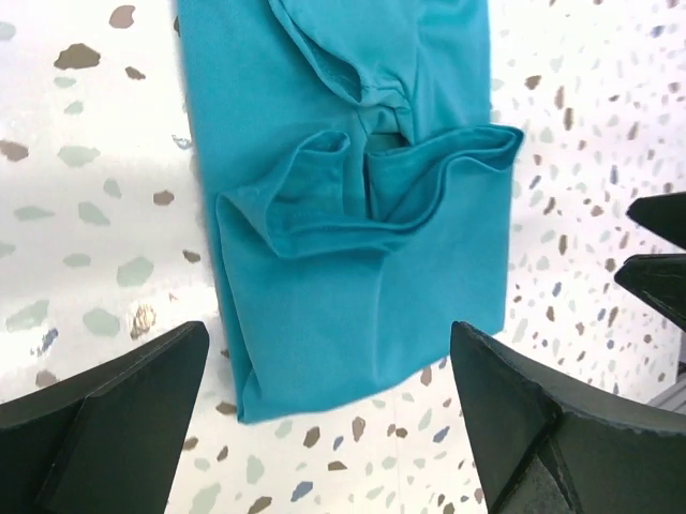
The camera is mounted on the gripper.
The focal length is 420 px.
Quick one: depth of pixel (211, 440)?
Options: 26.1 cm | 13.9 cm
26.1 cm

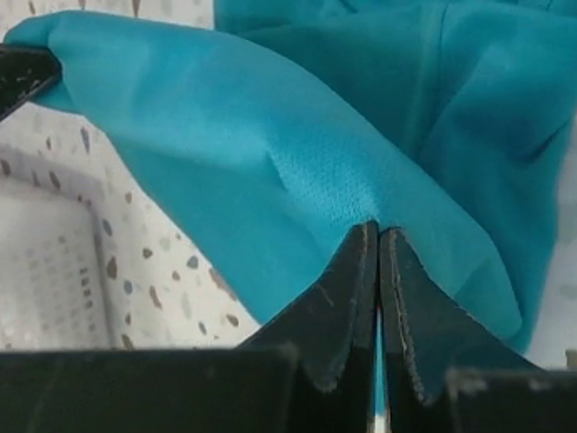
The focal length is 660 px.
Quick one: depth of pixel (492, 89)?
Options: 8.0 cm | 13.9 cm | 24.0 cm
24.0 cm

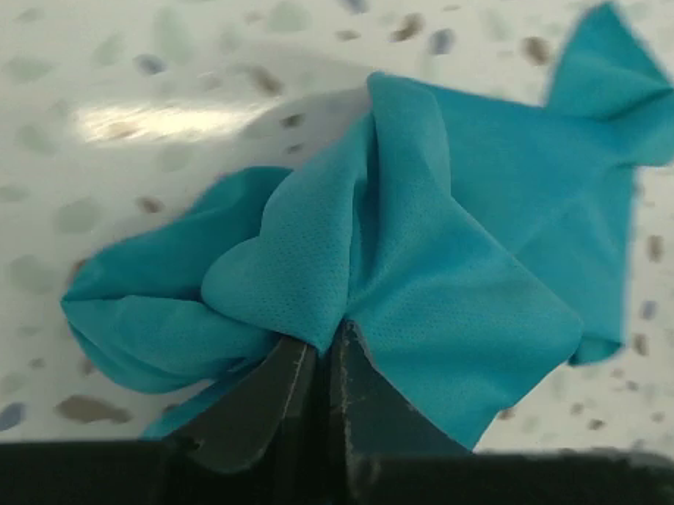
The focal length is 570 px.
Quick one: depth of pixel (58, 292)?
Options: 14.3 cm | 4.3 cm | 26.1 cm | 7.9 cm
26.1 cm

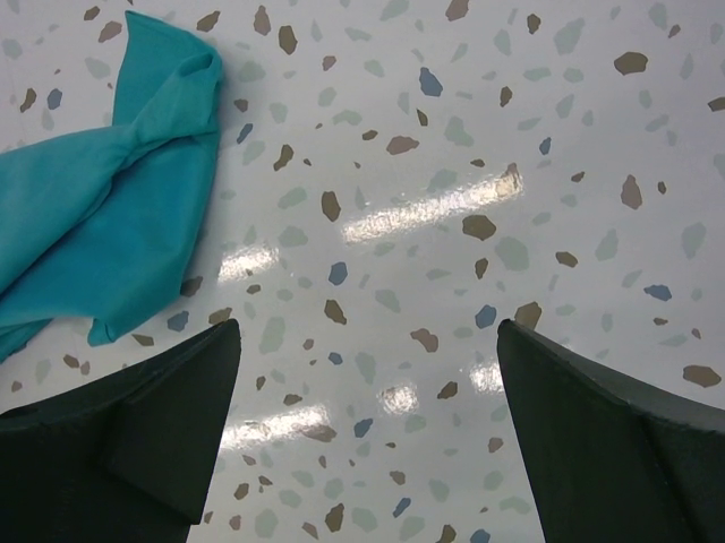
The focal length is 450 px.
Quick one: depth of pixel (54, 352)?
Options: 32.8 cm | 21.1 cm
32.8 cm

